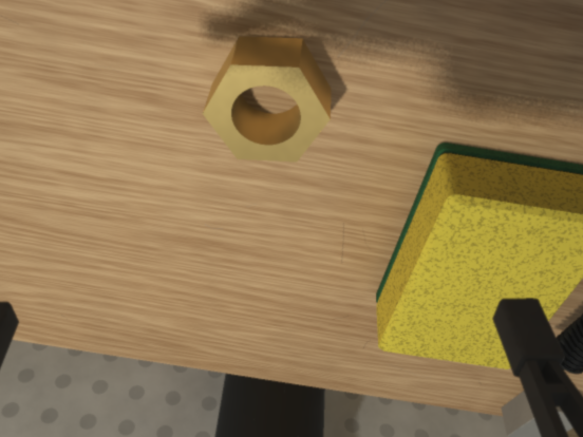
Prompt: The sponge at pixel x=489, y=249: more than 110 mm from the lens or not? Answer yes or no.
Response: yes

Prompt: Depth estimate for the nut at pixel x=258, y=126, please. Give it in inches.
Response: 8.4 in

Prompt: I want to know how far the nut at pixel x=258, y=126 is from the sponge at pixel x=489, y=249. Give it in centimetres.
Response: 9.8 cm

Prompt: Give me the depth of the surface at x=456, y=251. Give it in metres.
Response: 0.218 m

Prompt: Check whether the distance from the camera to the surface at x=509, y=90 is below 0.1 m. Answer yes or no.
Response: no

